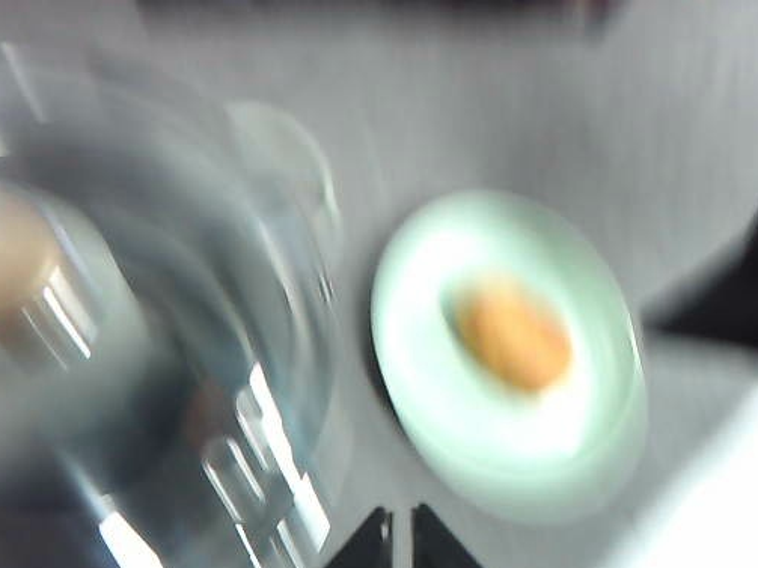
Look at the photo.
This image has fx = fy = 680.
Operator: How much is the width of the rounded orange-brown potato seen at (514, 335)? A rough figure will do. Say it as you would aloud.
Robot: Fifty-eight millimetres
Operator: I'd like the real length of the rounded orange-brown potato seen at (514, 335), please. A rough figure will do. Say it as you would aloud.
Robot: Ninety-one millimetres
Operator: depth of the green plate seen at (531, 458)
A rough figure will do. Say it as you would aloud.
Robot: Four hundred seventy-seven millimetres
